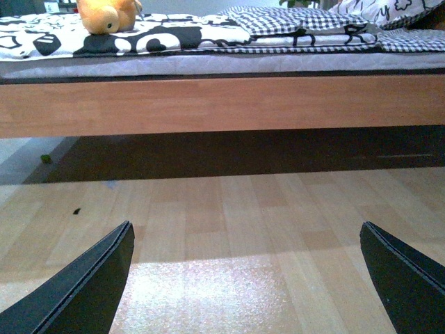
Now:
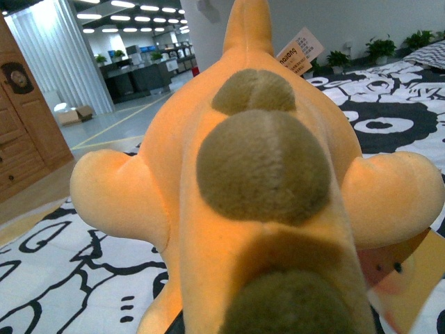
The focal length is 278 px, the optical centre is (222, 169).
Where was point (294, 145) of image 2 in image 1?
moved
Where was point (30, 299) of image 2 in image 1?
out of view
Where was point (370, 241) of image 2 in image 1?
moved
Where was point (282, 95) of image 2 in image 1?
moved
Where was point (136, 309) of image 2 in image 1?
out of view
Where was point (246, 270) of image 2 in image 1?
moved
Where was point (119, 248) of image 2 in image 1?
out of view
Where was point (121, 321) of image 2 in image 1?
out of view
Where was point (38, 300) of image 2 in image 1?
out of view
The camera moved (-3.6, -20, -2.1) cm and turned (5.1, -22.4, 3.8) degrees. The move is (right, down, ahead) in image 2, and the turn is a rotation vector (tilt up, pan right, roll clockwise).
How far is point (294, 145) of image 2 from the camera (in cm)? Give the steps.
Match in image 1: it moved, so can't triangulate
Estimated depth ≈ 5.3 cm
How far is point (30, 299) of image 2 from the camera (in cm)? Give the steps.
Match in image 1: out of view, so can't triangulate
Estimated depth ≈ 41.4 cm
